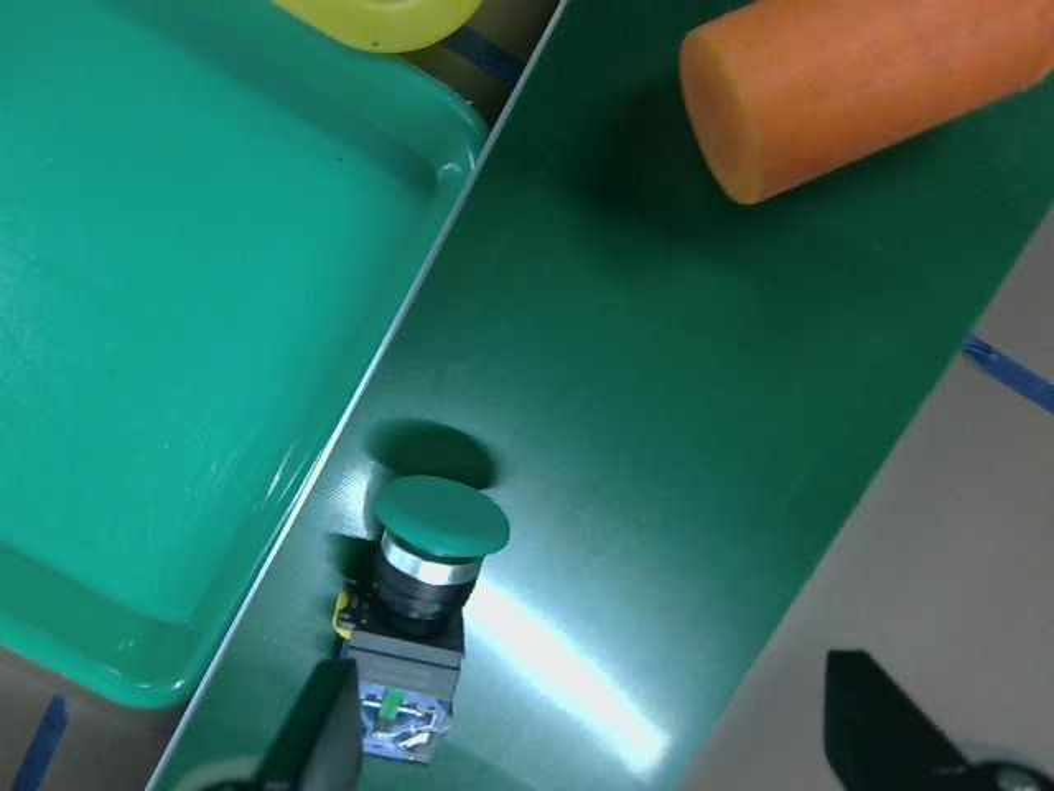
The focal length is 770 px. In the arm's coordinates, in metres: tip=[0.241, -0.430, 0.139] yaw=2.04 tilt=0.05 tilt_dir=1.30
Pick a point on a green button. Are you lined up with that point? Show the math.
Green button: pixel (437, 514)
Going straight down, the gripper lands at: (559, 548)
Error right in the image ≈ -0.035 m
Error up in the image ≈ 0.017 m
Image right, in the arm's axes = (cos(yaw), sin(yaw)) = (cos(2.04), sin(2.04)) = (-0.452, 0.892)
Image up, in the arm's axes = (-sin(yaw), cos(yaw)) = (-0.892, -0.452)
Move = error right × image right + error up × image up = -0.035 × (-0.452, 0.892) + 0.017 × (-0.892, -0.452) = (0.001, -0.039) m
Goal = tip + move = (0.241, -0.430) + (0.001, -0.039) = (0.242, -0.469) m
Distance to move = √(0.001² + (-0.039)²) = 0.039 m
Lined up (within 0.02 m)? 0.039 ≥ 0.02, so no
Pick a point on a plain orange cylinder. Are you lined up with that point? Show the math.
Plain orange cylinder: pixel (799, 86)
Going straight down, the gripper lands at: (559, 548)
Error right in the image ≈ 0.052 m
Error up in the image ≈ 0.122 m
Image right, in the arm's axes = (cos(yaw), sin(yaw)) = (cos(2.04), sin(2.04)) = (-0.452, 0.892)
Image up, in the arm's axes = (-sin(yaw), cos(yaw)) = (-0.892, -0.452)
Move = error right × image right + error up × image up = 0.052 × (-0.452, 0.892) + 0.122 × (-0.892, -0.452) = (-0.132, -0.009) m
Goal = tip + move = (0.241, -0.430) + (-0.132, -0.009) = (0.109, -0.439) m
Distance to move = √((-0.132)² + (-0.009)²) = 0.132 m
Lined up (within 0.02 m)? 0.132 ≥ 0.02, so no
